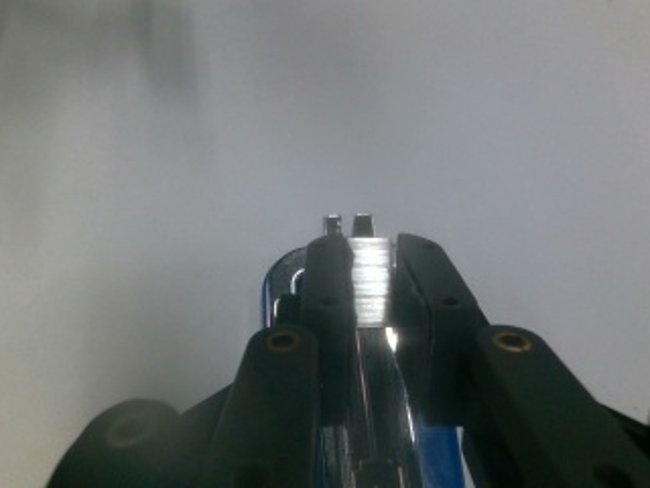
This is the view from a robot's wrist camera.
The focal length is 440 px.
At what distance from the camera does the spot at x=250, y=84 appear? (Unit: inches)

8.5 inches

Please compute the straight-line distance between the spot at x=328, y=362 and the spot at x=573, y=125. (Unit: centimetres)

18.7 centimetres

